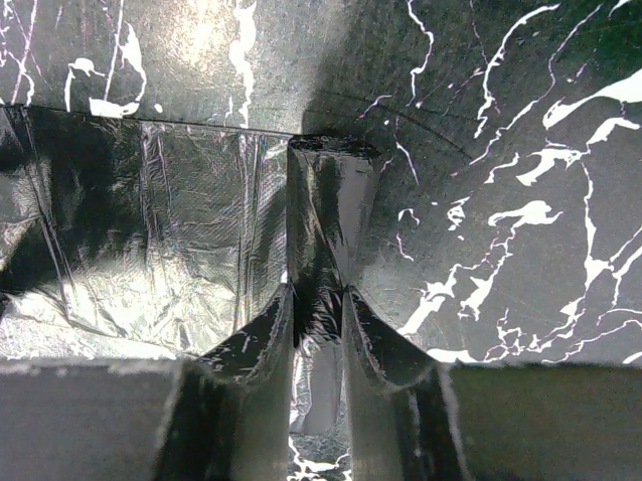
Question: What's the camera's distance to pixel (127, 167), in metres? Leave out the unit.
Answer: 0.157

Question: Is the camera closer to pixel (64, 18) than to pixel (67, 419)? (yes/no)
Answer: No

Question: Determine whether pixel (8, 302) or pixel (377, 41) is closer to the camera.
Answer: pixel (377, 41)

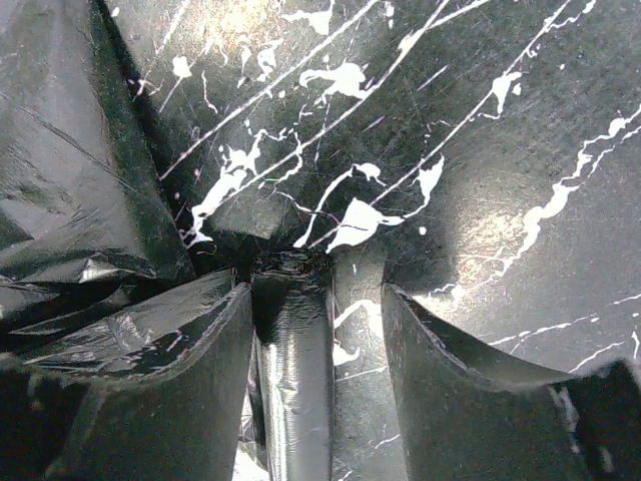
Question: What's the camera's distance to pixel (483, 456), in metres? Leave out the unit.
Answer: 0.065

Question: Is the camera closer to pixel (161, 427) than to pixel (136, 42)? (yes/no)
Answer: Yes

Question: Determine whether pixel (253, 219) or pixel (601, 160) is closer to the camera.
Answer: pixel (601, 160)

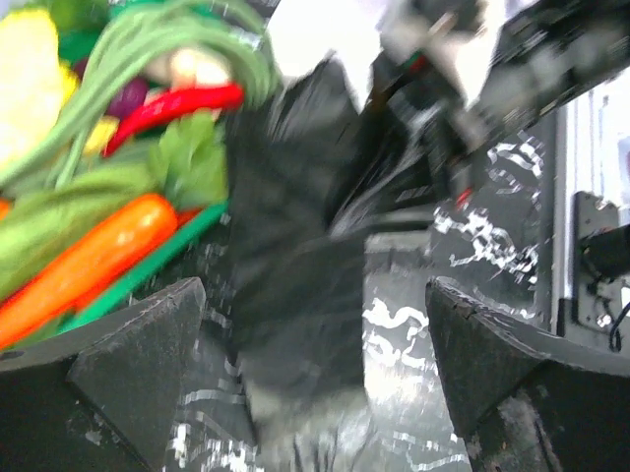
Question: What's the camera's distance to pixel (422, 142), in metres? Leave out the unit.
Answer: 0.189

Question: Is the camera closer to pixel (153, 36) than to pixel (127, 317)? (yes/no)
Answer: No

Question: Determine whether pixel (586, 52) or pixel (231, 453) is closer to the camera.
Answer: pixel (586, 52)

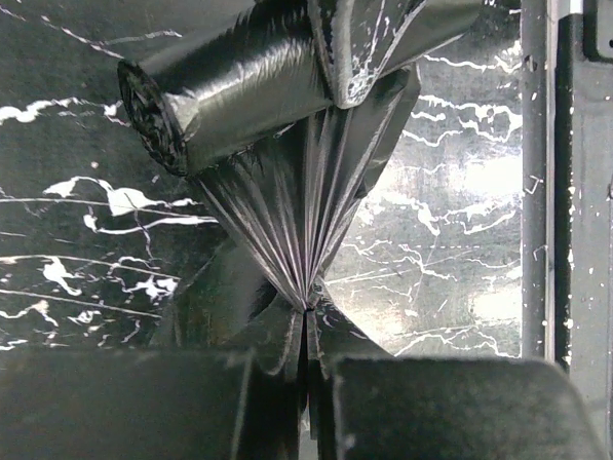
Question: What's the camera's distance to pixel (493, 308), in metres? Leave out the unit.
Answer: 0.276

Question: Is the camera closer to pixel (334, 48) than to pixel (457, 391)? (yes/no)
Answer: No

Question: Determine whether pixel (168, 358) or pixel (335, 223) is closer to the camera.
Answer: pixel (168, 358)

